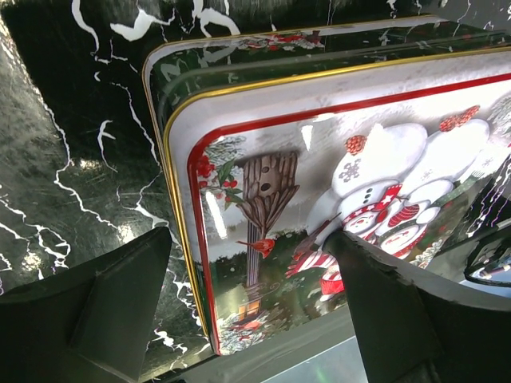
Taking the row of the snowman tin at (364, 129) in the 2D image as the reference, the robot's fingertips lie below it.
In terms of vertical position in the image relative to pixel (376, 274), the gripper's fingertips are further up.
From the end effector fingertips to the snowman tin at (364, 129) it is 72 mm.
